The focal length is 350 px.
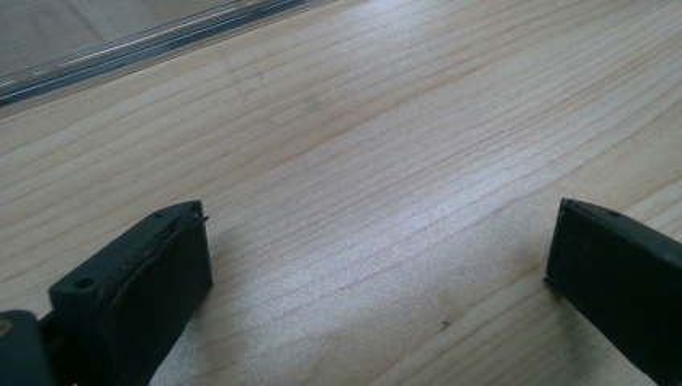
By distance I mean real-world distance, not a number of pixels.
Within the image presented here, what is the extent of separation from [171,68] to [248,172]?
2.30 inches

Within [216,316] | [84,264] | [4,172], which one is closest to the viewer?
[84,264]

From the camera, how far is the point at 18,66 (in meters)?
0.134

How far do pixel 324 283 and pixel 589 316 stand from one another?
63 mm

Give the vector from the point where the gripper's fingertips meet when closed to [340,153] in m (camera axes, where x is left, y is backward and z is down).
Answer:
(0.010, -0.002, -0.021)

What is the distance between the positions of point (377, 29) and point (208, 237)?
0.339 feet

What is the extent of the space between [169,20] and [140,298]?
129 millimetres

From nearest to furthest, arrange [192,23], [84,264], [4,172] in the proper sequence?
[84,264]
[4,172]
[192,23]

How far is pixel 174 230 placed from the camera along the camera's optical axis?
0.074 meters

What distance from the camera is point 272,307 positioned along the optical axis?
0.095 meters

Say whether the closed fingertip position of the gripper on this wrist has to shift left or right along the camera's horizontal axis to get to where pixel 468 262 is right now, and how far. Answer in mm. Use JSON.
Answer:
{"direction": "right", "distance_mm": 27}

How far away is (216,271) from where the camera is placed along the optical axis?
0.099m

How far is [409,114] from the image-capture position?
122 millimetres

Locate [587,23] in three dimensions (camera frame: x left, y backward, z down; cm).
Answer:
(-10.1, -14.1, -6.9)

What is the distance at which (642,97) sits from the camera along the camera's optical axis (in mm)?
124

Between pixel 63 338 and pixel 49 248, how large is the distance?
0.066 metres

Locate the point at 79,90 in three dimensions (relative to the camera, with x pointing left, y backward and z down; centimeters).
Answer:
(9.8, -12.9, -3.8)

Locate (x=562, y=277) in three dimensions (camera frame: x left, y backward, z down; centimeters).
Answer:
(-5.3, -8.3, 2.0)

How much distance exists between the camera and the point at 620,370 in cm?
8.6

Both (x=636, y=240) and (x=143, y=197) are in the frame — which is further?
(x=143, y=197)

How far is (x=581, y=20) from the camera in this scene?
14.2 centimetres

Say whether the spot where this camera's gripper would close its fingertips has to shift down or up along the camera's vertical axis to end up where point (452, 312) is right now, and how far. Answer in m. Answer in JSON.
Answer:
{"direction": "down", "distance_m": 0.025}

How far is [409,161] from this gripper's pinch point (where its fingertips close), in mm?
22

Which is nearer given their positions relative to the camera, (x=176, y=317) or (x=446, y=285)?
(x=176, y=317)

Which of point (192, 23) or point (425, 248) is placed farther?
point (192, 23)

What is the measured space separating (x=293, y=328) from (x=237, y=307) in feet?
0.055

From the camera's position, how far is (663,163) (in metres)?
0.112
